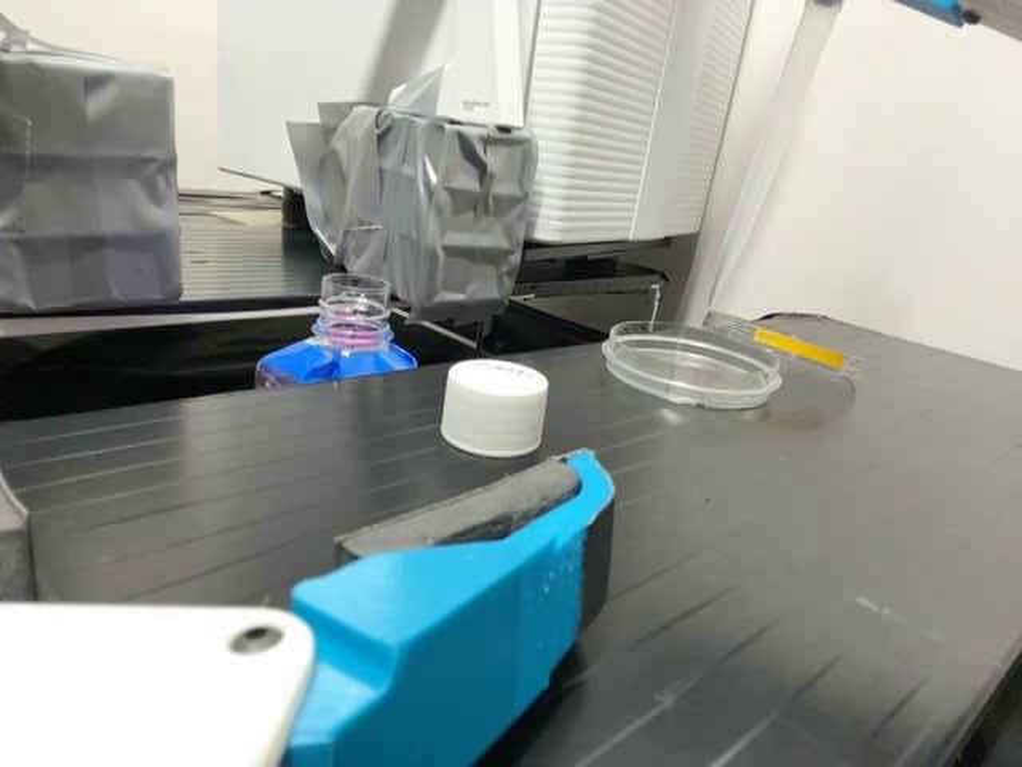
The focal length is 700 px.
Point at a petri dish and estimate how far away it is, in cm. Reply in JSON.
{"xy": [679, 363], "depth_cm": 40.5}
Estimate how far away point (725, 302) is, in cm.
78.0
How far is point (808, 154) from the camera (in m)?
0.69
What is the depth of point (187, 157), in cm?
96.3
